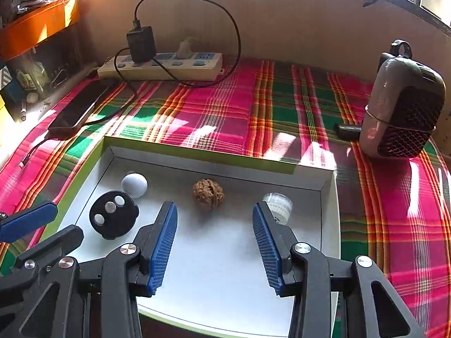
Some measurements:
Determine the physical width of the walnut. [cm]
2.6 cm.
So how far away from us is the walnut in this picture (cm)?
17.9 cm.
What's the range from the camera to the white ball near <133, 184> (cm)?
19.1 cm.
